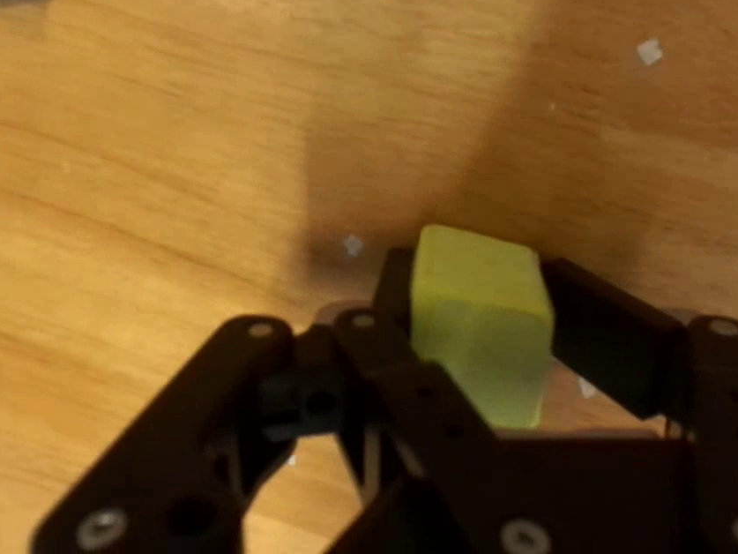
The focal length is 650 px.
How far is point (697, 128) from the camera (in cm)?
14.7
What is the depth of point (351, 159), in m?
0.16
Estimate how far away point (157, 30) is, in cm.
15.7
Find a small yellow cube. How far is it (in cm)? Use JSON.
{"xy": [482, 347], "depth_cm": 13.4}
